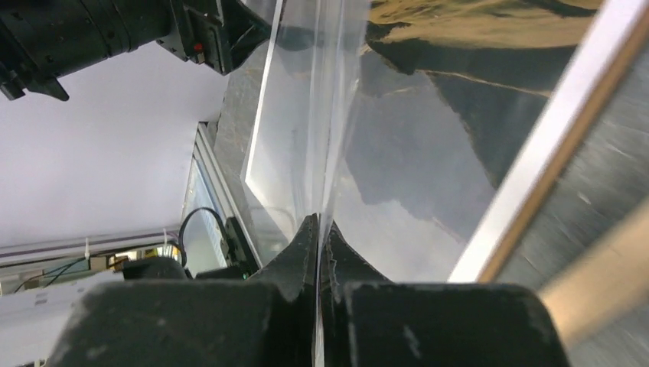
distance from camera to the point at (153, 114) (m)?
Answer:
The depth is 0.544 m.
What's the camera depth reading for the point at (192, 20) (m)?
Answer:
About 0.275 m from the camera.
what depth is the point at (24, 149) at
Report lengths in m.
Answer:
Around 0.489 m.
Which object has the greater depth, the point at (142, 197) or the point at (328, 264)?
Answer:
The farther one is the point at (142, 197).
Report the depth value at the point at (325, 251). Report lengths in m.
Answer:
Its depth is about 0.100 m.
